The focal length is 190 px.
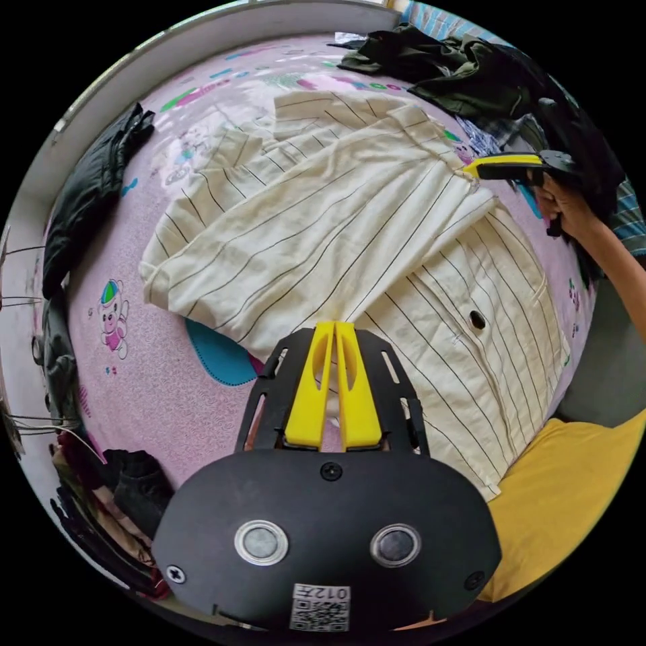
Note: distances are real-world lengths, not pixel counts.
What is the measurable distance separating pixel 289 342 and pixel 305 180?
18.3cm

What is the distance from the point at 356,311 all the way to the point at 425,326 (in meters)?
0.08

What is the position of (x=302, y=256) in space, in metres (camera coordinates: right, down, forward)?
(-0.022, -0.068, 0.171)

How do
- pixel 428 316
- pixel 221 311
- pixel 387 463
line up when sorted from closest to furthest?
pixel 387 463 → pixel 221 311 → pixel 428 316

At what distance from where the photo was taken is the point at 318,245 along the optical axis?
6.80 inches

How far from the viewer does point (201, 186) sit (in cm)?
14.4

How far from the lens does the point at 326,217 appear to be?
17.3 cm

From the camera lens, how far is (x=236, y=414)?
19.4 centimetres

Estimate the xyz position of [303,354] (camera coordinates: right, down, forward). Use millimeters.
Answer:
(-11, 13, 97)

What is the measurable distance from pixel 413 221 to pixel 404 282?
7.0cm

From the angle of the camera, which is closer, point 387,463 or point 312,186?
point 387,463

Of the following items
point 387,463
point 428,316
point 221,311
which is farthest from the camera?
point 428,316

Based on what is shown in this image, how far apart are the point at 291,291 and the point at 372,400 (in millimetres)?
120

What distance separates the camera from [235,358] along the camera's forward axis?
0.627 feet

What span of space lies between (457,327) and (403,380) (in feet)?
0.49

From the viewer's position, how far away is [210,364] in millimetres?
190

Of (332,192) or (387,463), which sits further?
(332,192)

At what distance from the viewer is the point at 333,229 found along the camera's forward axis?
0.567 ft

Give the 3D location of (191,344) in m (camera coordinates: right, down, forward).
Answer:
(-0.157, 0.018, 0.188)

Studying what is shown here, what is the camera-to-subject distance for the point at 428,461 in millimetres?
47

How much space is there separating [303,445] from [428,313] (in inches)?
7.16

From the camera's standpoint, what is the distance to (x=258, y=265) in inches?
6.19

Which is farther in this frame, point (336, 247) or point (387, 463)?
point (336, 247)
